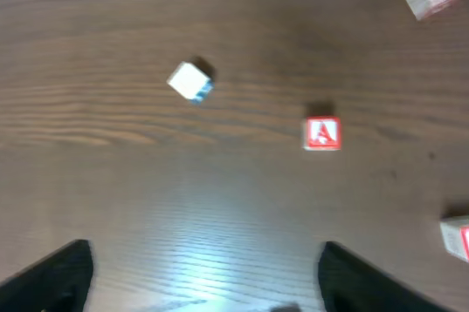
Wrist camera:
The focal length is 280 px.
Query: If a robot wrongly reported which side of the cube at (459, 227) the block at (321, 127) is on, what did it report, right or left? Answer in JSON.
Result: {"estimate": "right"}
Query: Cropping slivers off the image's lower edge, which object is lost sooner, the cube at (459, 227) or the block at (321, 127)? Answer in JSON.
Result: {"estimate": "the cube"}
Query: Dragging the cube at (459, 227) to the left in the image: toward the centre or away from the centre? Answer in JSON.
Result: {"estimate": "toward the centre"}
